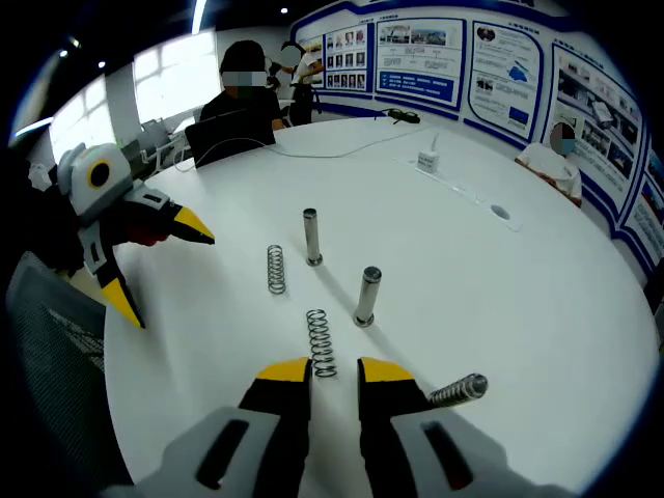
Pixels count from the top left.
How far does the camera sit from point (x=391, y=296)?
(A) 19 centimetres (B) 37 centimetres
(A)
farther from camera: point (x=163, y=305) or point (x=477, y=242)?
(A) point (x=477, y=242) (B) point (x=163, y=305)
(A)
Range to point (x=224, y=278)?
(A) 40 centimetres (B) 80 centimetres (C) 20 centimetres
(C)
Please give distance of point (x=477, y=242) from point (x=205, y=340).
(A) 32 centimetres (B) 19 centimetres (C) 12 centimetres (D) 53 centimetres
(A)
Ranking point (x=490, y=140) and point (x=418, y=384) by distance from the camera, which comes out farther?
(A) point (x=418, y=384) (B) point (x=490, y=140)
(B)
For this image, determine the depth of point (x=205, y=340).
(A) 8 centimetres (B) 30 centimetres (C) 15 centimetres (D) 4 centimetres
(C)
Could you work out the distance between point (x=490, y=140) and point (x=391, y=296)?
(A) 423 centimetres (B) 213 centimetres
(B)
